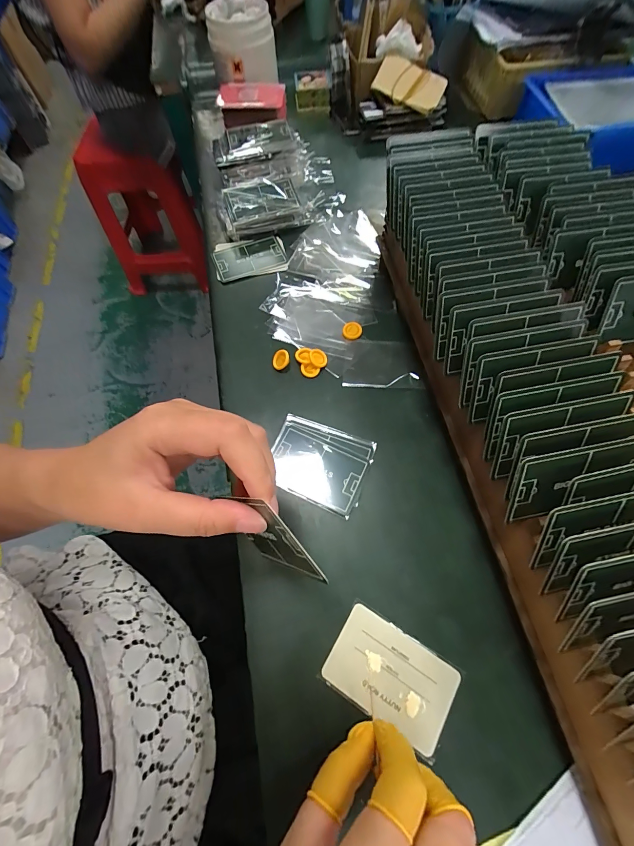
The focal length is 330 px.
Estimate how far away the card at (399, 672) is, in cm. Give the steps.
Edges: (336, 639), (446, 720)
Real span ≈ 9.7 cm
Span in pixels = sqrt((446 - 336)^2 + (720 - 639)^2) = 137 px
Depth = focal length * real span / span in pixels = 330 * 9.7 / 137 = 23.4 cm
